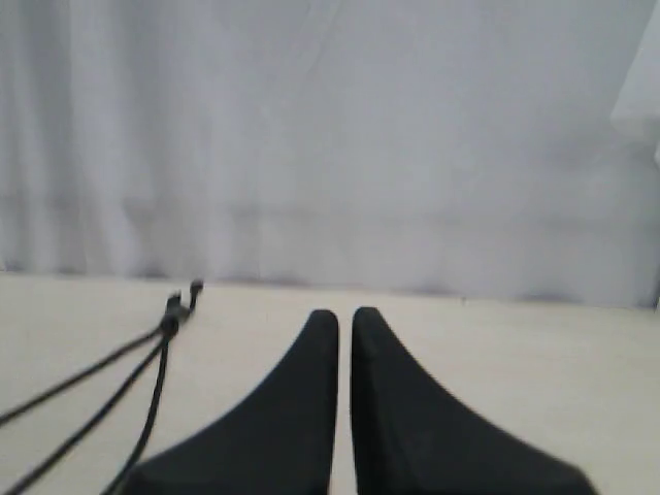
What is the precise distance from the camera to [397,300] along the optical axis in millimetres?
741

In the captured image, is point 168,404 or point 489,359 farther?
point 489,359

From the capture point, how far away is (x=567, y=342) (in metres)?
0.642

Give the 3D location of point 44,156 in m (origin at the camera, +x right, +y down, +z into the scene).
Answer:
(-0.408, -0.103, 0.738)

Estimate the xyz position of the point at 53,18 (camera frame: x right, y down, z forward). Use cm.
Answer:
(-35.9, -27.3, 66.9)

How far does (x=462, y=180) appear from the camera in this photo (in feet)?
2.305

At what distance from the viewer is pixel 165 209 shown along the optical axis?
75.3 cm

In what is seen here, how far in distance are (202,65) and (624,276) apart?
0.655 metres

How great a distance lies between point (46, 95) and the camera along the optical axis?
0.706 metres

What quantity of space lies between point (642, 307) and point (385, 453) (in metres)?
0.822

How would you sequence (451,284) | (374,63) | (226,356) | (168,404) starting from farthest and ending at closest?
(451,284)
(374,63)
(226,356)
(168,404)

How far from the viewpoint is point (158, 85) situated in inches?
27.15

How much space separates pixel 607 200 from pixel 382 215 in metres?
0.304

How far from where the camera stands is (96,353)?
59.0cm

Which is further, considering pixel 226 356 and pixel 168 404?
pixel 226 356

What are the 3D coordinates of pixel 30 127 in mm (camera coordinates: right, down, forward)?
(-421, -142, 724)

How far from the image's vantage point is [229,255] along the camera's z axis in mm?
770

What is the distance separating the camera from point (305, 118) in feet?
2.267

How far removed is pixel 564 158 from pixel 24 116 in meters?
0.744

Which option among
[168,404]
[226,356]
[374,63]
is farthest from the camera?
[374,63]

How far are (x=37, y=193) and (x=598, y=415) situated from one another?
77.7cm

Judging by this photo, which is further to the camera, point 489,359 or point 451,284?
point 451,284

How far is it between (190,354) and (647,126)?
24.44 inches
